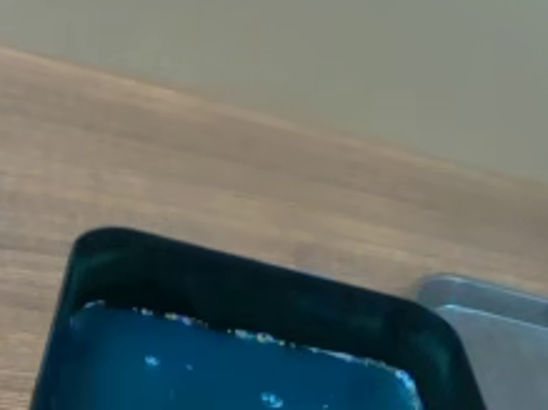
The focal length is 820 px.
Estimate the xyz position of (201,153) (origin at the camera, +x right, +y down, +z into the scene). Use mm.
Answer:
(-47, -34, 550)

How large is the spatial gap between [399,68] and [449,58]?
4.2 centimetres

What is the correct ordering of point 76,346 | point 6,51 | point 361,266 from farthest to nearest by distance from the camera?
point 6,51, point 361,266, point 76,346

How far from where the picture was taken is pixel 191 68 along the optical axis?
2.034 feet

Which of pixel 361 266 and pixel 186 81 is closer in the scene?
pixel 361 266

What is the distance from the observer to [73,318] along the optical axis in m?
0.36

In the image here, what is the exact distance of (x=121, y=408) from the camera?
1.083 ft

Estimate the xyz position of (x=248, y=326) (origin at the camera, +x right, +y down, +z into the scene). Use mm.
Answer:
(-11, 58, 392)

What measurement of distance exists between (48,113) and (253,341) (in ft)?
0.73

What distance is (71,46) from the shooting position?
597 mm

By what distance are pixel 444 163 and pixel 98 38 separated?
0.30m

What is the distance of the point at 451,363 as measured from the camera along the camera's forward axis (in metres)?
0.38

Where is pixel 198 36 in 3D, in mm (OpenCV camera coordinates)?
(-54, -124, 606)

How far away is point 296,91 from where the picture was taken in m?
0.64

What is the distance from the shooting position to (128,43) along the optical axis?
602 millimetres

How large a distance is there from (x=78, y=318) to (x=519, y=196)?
0.44 m

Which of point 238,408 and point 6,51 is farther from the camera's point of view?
point 6,51

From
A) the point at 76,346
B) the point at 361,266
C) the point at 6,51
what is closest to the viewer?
the point at 76,346

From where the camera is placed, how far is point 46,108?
1.737 feet

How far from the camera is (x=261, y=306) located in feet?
1.27

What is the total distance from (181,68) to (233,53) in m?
0.04

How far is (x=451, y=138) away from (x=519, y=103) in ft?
0.21
